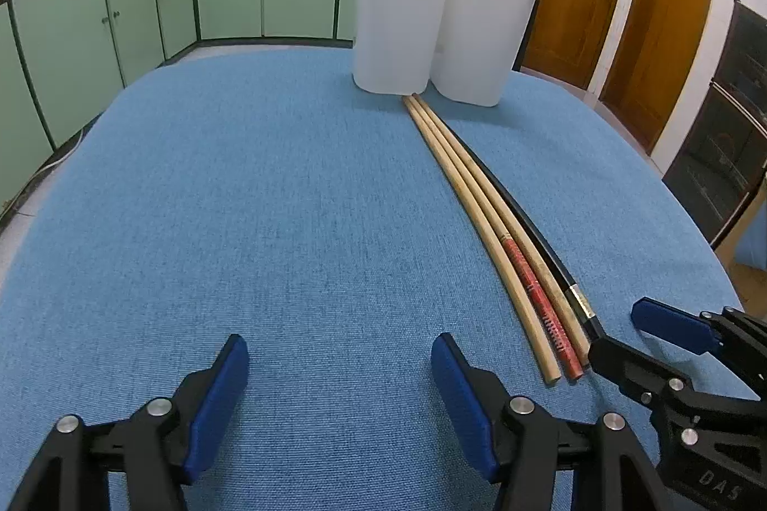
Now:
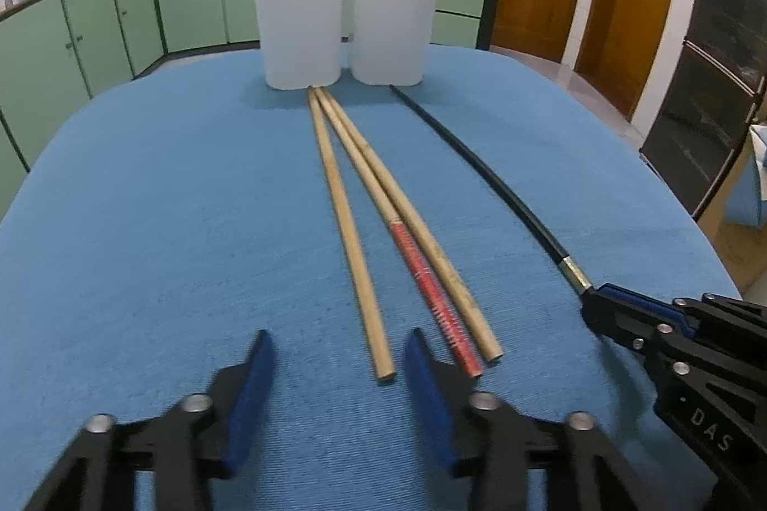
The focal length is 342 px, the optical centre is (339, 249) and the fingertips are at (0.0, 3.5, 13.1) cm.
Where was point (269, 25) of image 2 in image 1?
[370, 28]
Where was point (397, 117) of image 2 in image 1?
[480, 136]
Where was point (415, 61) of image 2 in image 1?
[497, 83]
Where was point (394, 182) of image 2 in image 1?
[499, 199]
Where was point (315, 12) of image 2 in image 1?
[416, 22]
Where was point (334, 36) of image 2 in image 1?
[430, 48]
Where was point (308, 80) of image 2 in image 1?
[398, 86]
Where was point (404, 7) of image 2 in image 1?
[496, 31]
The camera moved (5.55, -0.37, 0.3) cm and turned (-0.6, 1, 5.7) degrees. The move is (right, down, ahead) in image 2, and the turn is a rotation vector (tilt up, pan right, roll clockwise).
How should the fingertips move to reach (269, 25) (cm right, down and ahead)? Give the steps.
In image 1: (370, 28)
Lens distortion: too large to triangulate
Estimated depth ≈ 21.5 cm
Right of the camera ≈ -5.3 cm
Down from the camera ≈ -17.0 cm
From the fingertips = (right, down, depth) - fingertips = (-5.3, -17.0, 21.5) - (0.0, 3.5, 13.1) = (-5.3, -20.5, 8.4) cm
Between the fingers? no
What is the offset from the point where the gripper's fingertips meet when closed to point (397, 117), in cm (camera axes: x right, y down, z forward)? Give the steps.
In image 1: (480, 136)
Lens distortion: too large to triangulate
Estimated depth ≈ 23.1 cm
Right of the camera ≈ 4.2 cm
Down from the camera ≈ -9.5 cm
From the fingertips = (right, down, depth) - fingertips = (4.2, -9.5, 23.1) - (0.0, 3.5, 13.1) = (4.2, -13.0, 10.0) cm
Between the fingers? no
